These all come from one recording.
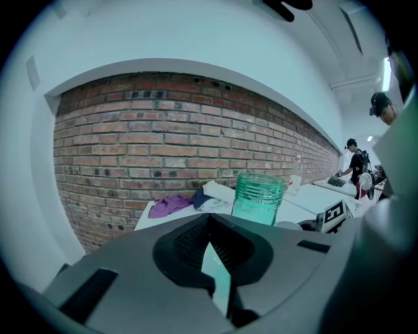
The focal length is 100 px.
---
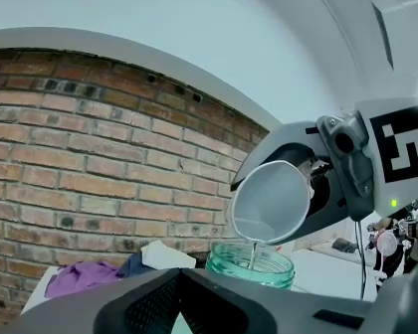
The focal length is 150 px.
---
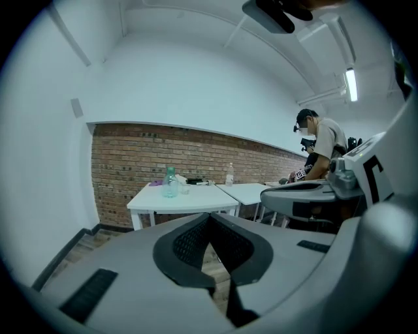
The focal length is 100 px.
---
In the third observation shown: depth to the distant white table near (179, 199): 72 centimeters
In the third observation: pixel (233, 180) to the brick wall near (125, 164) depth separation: 47 centimeters
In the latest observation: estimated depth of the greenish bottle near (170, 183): 71 centimeters
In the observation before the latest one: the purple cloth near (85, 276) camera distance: 23 centimeters
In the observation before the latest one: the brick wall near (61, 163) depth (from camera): 30 centimeters
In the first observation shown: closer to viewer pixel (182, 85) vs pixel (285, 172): pixel (182, 85)
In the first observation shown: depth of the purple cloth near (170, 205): 41 centimeters
